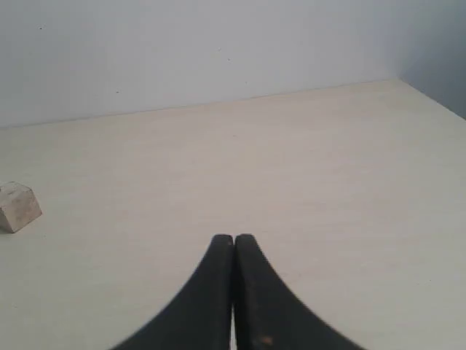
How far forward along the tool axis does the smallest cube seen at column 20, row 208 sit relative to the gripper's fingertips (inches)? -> ~10.7 in.
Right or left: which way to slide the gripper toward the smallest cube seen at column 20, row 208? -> Left.
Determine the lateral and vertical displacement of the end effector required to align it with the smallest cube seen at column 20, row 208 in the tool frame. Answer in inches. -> 9.4 in to the left / 4.9 in down.
